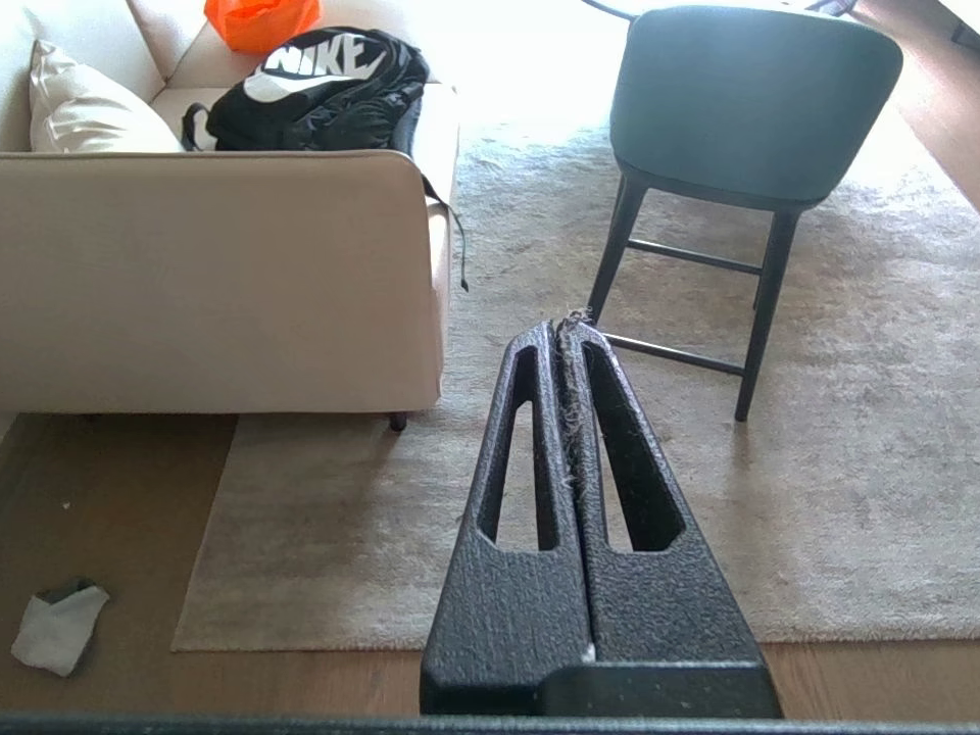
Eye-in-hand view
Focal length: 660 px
* **the cloth at (59, 626) breadth:** 11 cm
